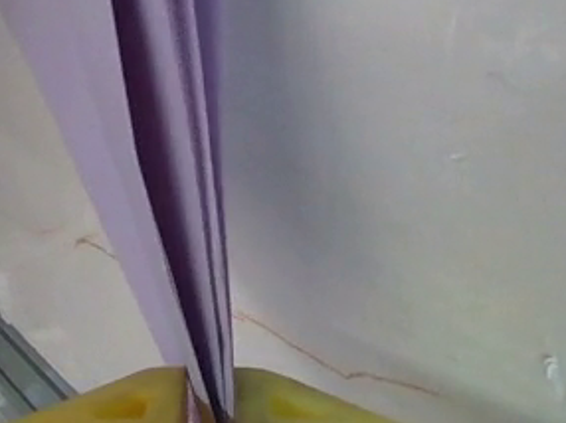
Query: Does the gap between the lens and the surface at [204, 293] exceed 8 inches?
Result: No
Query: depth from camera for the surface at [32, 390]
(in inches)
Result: 10.5
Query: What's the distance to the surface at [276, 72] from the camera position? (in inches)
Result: 3.8
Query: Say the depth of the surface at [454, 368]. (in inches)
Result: 3.8
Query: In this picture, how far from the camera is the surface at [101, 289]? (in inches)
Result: 6.8
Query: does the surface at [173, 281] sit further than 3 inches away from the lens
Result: Yes
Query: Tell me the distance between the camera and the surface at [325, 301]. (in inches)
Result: 4.4
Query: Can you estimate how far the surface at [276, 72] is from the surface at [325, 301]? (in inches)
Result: 1.3
